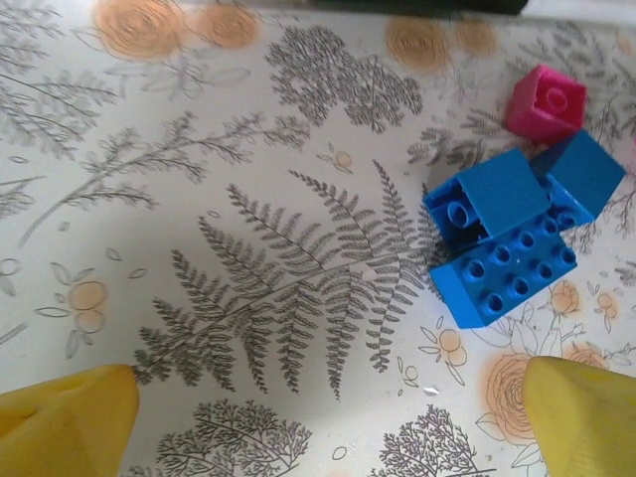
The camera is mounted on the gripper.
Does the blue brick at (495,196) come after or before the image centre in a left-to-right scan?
after
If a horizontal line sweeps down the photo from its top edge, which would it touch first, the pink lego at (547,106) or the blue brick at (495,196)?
the pink lego
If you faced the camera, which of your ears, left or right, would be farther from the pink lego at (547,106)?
right
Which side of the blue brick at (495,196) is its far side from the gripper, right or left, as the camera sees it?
right
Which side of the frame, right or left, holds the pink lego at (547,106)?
right
